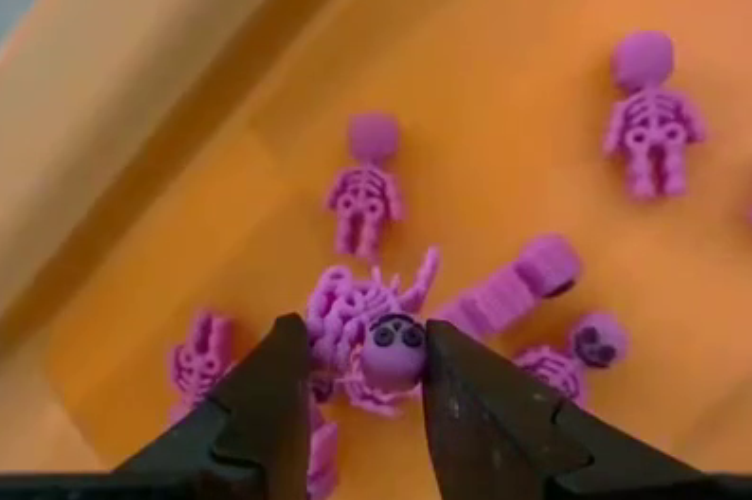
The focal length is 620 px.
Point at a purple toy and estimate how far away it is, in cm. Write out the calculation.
Location: (658, 127)
Opposite edges: (647, 197), (667, 37)
Apparent size = √((667 - 647)² + (197 - 37)²) = 161 px
True size ≈ 3.2 cm
Distance from the camera = focal length × true size / apparent size = 620 × 3.2 / 161 = 12.3 cm
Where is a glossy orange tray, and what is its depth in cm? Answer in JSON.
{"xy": [107, 207], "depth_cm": 16.7}
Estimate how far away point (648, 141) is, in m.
0.124
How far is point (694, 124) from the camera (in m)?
0.122
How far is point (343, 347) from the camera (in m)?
0.109
